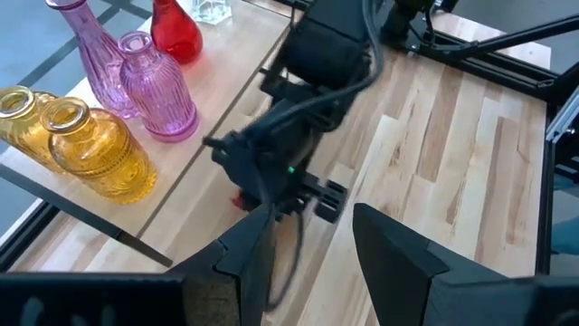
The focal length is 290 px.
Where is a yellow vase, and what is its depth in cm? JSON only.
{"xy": [95, 148], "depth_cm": 24.3}
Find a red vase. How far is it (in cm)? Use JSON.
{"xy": [177, 39], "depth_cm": 39.0}
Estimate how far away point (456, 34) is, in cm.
70.3
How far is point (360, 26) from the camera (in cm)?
24.6
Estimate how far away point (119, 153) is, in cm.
26.1
